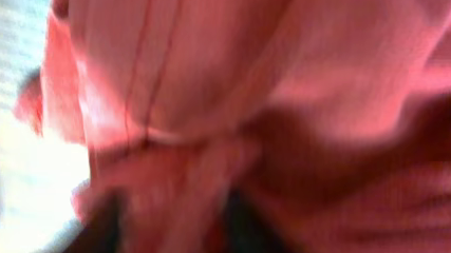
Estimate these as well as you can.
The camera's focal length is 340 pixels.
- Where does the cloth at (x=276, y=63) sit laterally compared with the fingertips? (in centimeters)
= 2.5 to the right
